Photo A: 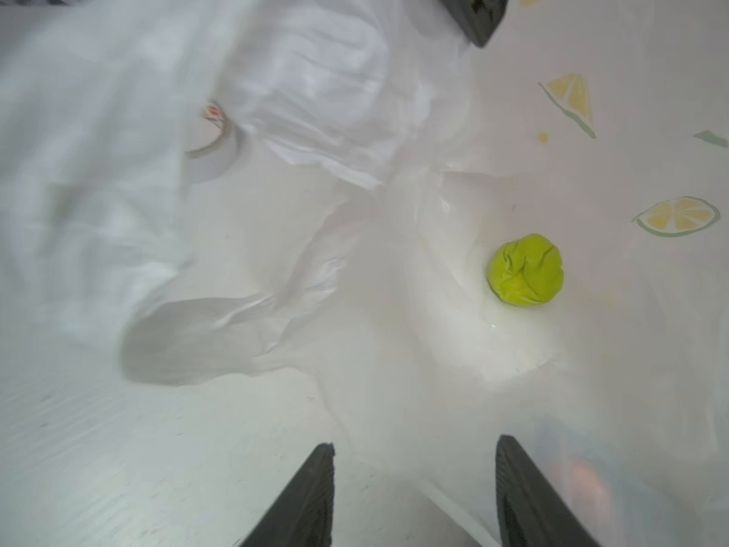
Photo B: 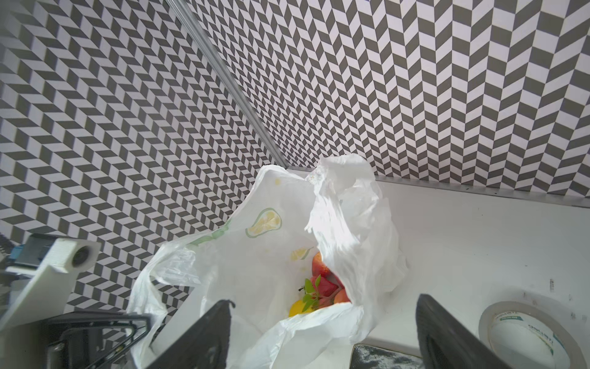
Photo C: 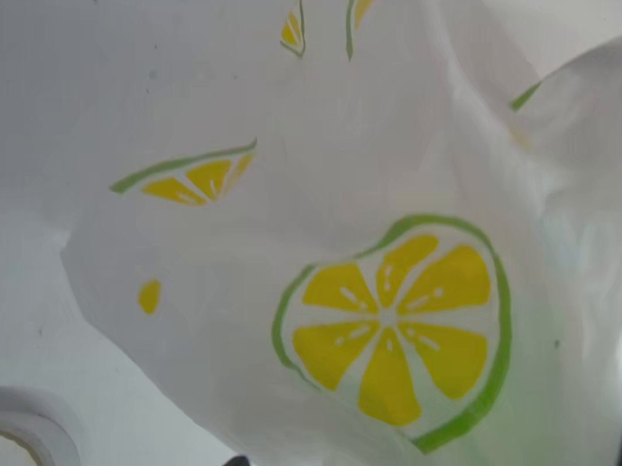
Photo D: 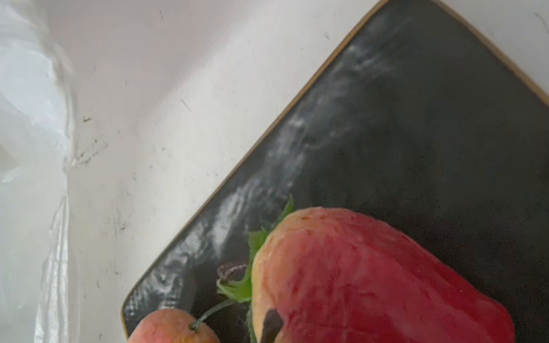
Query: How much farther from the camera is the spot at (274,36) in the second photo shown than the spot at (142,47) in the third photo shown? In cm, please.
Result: 13.2cm.
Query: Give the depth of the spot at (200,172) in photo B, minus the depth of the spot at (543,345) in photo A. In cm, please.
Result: 42.2cm.
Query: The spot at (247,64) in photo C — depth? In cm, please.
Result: 37.1cm.
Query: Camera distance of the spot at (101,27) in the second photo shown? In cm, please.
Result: 50.0cm.
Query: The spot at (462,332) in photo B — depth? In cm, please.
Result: 6.5cm.
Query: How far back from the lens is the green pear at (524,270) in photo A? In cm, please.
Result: 27.4cm.
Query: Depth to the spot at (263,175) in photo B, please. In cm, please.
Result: 33.8cm.
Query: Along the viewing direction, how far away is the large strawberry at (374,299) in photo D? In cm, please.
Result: 10.9cm.
